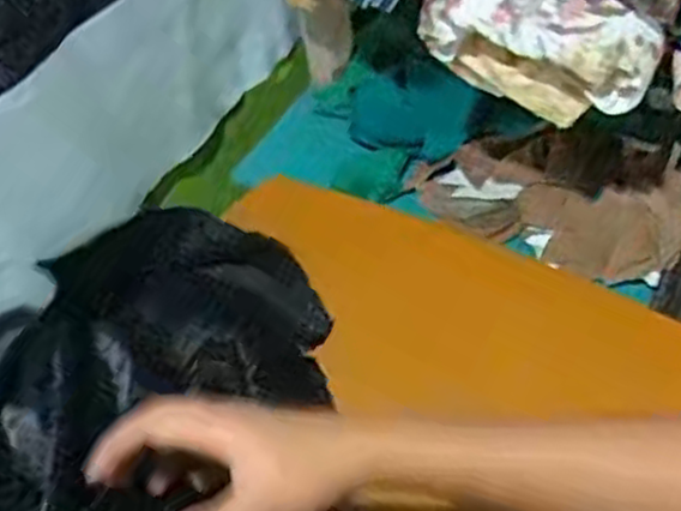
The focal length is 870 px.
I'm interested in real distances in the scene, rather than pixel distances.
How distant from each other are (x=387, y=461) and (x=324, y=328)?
361mm

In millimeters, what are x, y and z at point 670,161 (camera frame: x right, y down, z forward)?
(370, -105, 941)

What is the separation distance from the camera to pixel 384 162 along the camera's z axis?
1.034 m

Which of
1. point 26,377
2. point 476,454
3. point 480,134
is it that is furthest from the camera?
point 480,134

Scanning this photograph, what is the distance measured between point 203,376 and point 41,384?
122 mm

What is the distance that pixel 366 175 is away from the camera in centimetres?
106.2

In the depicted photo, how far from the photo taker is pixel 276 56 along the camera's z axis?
47.59 inches

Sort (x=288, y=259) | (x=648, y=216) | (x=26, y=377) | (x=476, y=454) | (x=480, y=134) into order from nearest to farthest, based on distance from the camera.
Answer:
(x=476, y=454) < (x=26, y=377) < (x=288, y=259) < (x=648, y=216) < (x=480, y=134)

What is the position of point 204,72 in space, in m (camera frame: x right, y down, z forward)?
(-0.158, -0.216, 1.052)

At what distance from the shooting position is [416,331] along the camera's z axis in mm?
768

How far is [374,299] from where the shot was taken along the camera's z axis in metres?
0.774

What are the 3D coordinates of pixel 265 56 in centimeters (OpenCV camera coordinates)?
(-9.6, -26.3, 116.9)

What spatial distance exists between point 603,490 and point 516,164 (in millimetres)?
654

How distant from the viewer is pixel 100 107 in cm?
91.3

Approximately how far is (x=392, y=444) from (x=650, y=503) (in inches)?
4.85

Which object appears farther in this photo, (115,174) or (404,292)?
(115,174)

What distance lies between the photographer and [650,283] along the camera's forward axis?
0.903 metres

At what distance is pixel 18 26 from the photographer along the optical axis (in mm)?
802

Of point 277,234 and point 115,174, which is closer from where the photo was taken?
point 277,234

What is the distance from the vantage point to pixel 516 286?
75.1 cm

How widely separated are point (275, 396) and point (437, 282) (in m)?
0.169

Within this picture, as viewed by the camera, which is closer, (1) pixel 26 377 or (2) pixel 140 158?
(1) pixel 26 377

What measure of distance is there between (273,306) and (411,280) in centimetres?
12.3
